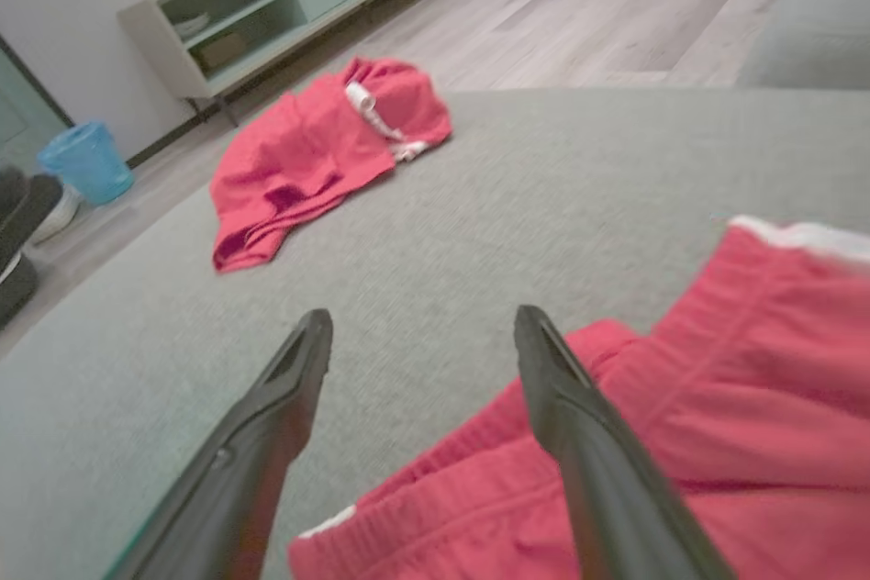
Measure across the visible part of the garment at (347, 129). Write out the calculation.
True size ≈ 19.0 cm
Edges: (220, 217), (426, 75)
Size in pixels = √((426 - 220)² + (217 - 75)²) = 250 px
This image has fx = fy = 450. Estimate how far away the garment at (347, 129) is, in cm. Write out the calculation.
Depth = focal length · true size / size in pixels = 450 · 19.0 / 250 = 34.2 cm
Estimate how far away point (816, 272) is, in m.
0.119
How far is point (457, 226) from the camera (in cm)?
24.8
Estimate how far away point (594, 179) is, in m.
0.238
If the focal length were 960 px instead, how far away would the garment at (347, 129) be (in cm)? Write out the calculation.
Depth = focal length · true size / size in pixels = 960 · 19.0 / 250 = 73.0 cm
